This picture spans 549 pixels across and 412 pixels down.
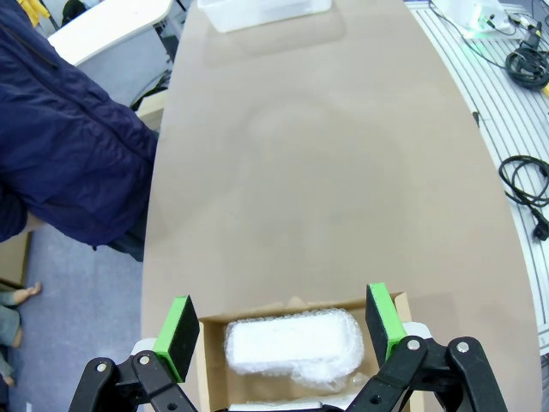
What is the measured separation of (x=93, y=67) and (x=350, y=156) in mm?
3142

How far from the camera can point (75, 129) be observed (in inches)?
20.73

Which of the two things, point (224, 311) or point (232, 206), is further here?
point (232, 206)

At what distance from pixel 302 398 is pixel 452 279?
25.6 centimetres

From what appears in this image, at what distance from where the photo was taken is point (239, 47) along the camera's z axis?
0.66 metres

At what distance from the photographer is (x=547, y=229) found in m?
0.44

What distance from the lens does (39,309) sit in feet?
5.57

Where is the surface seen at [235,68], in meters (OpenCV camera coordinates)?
(-0.092, -0.310, 0.627)

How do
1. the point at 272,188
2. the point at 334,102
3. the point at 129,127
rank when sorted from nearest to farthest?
the point at 272,188 < the point at 334,102 < the point at 129,127

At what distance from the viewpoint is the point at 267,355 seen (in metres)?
0.32

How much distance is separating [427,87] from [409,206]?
251 mm

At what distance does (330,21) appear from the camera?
0.63 m

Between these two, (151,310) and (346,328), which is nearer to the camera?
(346,328)

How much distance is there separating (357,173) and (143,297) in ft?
1.29

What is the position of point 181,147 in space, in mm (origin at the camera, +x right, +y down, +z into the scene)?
(-184, -122, 569)

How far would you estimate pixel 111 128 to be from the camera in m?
0.62

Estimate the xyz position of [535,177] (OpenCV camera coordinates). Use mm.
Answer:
(565, -74, 512)

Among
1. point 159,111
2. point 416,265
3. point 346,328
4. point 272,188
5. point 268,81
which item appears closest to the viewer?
point 346,328

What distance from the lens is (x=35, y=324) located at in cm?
165.8

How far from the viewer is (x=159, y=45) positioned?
233.2 centimetres

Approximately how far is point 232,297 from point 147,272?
0.520ft

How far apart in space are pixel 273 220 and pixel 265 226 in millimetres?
15

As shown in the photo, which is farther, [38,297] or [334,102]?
[38,297]
